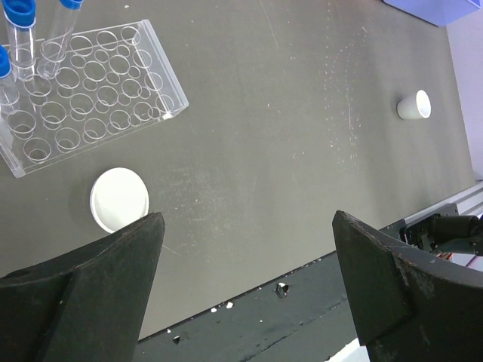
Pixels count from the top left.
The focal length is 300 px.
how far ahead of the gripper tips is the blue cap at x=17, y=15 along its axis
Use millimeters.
74 millimeters
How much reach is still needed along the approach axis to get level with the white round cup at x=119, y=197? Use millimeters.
55 millimeters
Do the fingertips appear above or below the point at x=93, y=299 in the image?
Above
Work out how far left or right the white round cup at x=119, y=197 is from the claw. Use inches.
3.9 inches left
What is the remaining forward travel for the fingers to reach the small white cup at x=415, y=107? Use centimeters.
31.3 centimeters
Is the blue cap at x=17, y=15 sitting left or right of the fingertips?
Left
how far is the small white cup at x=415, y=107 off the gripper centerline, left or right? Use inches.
10.6 inches right
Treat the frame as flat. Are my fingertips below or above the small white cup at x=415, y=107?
Below
